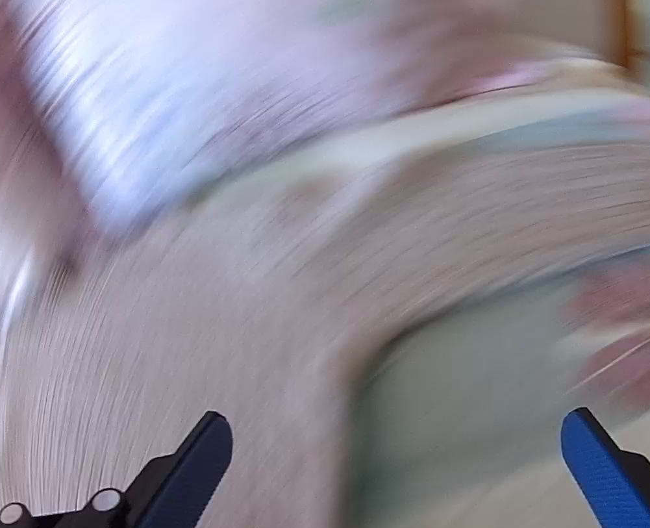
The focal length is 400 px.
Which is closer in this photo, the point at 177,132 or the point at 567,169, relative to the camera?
the point at 567,169

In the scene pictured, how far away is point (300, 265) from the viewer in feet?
0.739

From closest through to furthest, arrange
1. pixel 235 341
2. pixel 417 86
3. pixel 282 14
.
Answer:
pixel 235 341
pixel 282 14
pixel 417 86

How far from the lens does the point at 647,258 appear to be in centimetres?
13.8

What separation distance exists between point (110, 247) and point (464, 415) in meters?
0.368

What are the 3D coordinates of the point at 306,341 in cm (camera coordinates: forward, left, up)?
(18.7, 0.9, -3.6)

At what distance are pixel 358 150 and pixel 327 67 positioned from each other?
0.074 meters

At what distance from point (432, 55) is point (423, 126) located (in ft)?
0.246

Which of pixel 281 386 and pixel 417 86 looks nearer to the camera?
pixel 281 386

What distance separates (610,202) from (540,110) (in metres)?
0.101

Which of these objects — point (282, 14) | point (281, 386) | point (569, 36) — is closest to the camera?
point (281, 386)

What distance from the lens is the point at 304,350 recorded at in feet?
0.603

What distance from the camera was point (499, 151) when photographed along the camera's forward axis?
0.718 ft

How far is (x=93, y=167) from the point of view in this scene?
1.135ft

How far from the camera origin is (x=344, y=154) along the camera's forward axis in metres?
0.279

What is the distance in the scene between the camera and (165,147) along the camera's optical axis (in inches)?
12.70

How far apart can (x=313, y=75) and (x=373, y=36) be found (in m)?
0.054

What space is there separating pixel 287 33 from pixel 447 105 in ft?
0.426

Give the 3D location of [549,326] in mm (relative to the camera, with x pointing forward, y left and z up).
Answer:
(140, -90, -24)

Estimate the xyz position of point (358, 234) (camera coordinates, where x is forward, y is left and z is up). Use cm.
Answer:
(22.3, -1.8, 1.7)

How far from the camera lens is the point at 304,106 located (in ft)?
1.000

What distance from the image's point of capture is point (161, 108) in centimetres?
29.5

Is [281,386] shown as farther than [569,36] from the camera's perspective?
No
